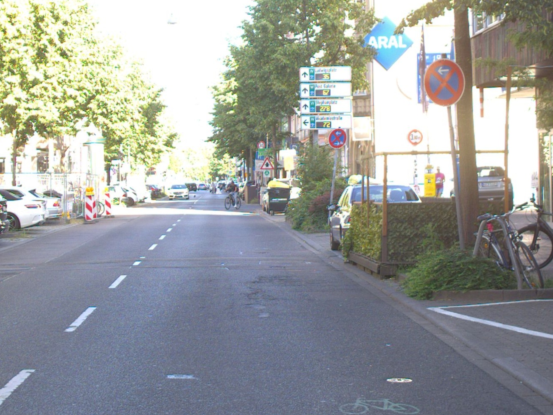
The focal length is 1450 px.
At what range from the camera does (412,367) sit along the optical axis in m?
12.0

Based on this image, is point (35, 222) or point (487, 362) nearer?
point (487, 362)

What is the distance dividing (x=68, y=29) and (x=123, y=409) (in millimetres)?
30448

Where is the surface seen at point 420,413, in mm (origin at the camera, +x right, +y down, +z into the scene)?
(942, 1339, 9559)

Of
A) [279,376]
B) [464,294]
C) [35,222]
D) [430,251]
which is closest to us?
[279,376]

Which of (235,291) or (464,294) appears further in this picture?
(235,291)

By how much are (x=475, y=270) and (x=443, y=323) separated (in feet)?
7.74

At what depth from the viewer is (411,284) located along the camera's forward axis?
2103 cm

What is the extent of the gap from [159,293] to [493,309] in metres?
4.99

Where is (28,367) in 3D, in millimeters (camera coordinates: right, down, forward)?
(-2010, 1288, 11729)

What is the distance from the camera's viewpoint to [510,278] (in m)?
17.7

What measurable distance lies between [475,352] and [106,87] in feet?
182

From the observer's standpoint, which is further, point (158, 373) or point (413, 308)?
point (413, 308)

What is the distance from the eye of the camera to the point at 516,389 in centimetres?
1089

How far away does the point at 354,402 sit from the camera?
10.0 meters

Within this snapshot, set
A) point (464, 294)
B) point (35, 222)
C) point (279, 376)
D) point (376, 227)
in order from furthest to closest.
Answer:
point (35, 222)
point (376, 227)
point (464, 294)
point (279, 376)

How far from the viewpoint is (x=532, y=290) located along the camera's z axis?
1747 centimetres

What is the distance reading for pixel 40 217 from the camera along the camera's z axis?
45373mm

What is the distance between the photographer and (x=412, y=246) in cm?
2177

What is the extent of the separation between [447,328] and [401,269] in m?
6.45

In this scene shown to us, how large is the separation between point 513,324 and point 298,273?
9595mm

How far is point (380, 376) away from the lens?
11.4 metres

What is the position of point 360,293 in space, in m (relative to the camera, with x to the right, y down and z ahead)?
(1.16, 1.18, 20.21)
